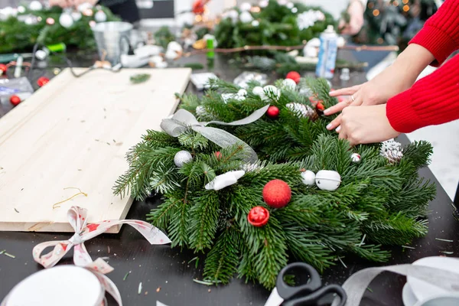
1. Calculate the distance from the red ornament ball at (277, 193) to the aerosol spray can at (327, 53). (Unit: millimetres)
811 millimeters
2. So is the curled ribbon at (210, 132) further from the camera than 1700 millimeters, would you say?
no
3. Need depth of the christmas wreath at (275, 186) from the camera. (Unit: millimetres)
757 millimeters
4. Check whether the red ornament ball at (277, 193) lies at a greater depth than the spot at (209, 133).
no
